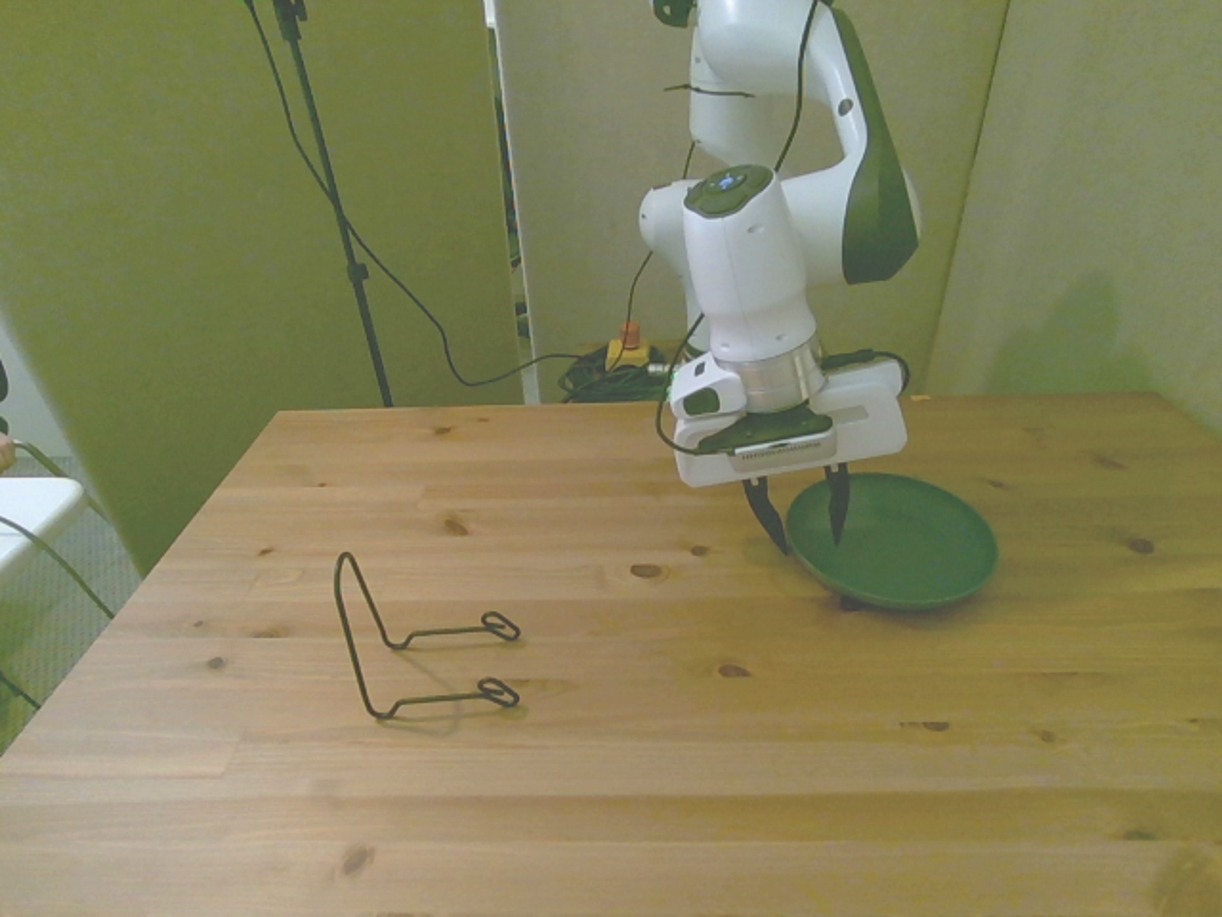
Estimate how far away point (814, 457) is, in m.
0.646
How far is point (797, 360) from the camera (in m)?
0.581
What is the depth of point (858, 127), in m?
0.609
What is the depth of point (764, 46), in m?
0.661
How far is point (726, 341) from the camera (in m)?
0.586
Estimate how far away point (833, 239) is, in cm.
59.1
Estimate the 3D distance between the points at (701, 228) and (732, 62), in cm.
25.0
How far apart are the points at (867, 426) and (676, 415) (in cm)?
15.9
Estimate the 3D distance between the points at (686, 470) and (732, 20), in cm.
40.3
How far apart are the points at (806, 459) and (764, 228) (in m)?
0.211
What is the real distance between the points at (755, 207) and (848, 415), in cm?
19.5
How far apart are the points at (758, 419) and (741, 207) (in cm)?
17.6
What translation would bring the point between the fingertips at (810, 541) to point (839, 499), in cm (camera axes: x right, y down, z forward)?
1.4, -4.3, -4.4
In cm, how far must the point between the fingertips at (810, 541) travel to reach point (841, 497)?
6.6
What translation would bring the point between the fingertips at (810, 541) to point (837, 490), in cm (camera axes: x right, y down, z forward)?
1.1, -5.2, -5.0
